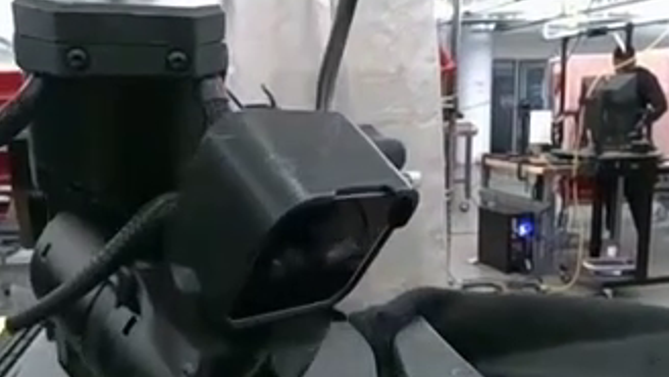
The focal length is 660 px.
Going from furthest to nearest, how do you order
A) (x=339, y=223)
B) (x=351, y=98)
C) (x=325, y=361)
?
(x=351, y=98), (x=339, y=223), (x=325, y=361)

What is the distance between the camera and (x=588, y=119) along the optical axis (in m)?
4.993

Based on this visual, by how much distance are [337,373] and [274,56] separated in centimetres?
207.2

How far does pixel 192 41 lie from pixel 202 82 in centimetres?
1.5

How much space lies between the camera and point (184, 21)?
0.655ft

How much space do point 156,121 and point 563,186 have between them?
5.119m

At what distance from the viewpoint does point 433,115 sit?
2359 millimetres

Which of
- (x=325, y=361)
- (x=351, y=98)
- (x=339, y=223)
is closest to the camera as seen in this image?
(x=325, y=361)

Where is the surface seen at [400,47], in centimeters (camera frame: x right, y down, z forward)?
(21.9, -47.2, 228.5)

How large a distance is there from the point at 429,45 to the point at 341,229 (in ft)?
7.314

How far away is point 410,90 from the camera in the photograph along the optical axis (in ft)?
7.612

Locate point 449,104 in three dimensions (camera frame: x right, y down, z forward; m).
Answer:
(0.419, -0.303, 2.480)

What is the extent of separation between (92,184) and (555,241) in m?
5.006

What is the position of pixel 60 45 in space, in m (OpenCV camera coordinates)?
(-0.083, -0.043, 0.196)

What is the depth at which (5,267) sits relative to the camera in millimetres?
4793

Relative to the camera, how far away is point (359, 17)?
7.259 ft

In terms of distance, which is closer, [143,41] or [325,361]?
[325,361]

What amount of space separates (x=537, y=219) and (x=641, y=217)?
693mm

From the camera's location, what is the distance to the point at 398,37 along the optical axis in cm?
227.7

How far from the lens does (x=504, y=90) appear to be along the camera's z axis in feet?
18.405

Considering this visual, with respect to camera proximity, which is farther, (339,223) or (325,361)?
(339,223)

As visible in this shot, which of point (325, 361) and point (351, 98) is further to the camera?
point (351, 98)

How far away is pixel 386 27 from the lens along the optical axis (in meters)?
2.255
